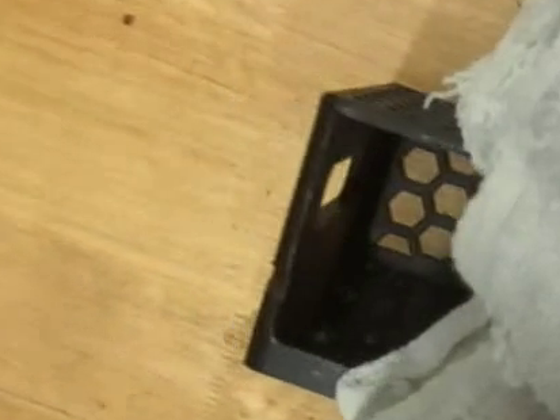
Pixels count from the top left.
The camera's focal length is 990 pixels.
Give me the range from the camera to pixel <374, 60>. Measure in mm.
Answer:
~391 millimetres.
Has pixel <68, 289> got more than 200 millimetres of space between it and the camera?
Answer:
Yes.
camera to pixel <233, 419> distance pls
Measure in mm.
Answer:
~428 millimetres.
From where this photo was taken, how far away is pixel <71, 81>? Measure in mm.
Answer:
~421 millimetres.
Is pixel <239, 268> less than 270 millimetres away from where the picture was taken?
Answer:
No.
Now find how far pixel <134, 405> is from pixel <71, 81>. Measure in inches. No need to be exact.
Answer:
~5 inches.
